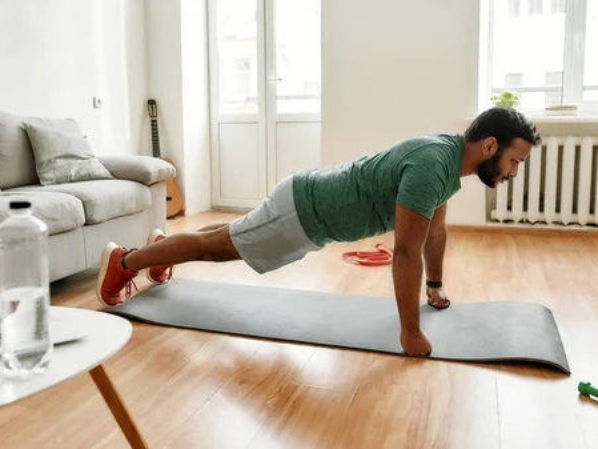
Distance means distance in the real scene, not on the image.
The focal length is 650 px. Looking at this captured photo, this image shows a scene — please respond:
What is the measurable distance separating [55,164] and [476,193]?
2.68m

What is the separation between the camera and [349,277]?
3090 millimetres

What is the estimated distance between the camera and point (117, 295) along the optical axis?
2.49 m

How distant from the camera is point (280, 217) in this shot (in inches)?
85.8

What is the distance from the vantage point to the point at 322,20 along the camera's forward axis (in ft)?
14.8

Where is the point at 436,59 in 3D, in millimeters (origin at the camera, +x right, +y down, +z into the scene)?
(890, -1075, 4308)

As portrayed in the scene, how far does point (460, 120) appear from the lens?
4.31 metres

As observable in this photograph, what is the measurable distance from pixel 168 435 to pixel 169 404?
18cm

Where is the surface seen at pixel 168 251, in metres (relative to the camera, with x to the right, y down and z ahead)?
(-0.47, 0.10, 2.34)

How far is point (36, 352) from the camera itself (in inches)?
32.6

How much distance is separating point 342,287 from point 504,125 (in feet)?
3.70

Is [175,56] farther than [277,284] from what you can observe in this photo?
Yes

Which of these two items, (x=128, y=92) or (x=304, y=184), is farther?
(x=128, y=92)

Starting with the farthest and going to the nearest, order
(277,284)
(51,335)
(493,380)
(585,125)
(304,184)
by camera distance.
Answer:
(585,125) > (277,284) > (304,184) > (493,380) > (51,335)

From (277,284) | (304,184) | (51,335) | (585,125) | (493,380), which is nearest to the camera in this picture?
(51,335)

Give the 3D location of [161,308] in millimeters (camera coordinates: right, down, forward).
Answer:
(-525, 321, 2471)

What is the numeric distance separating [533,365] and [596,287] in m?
1.15

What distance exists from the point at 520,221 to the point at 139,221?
8.23 feet

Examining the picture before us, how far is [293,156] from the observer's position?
5.08m

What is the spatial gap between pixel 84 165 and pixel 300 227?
63.9 inches

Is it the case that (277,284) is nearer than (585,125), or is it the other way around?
(277,284)

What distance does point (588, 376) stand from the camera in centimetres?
189

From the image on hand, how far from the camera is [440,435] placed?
4.97ft
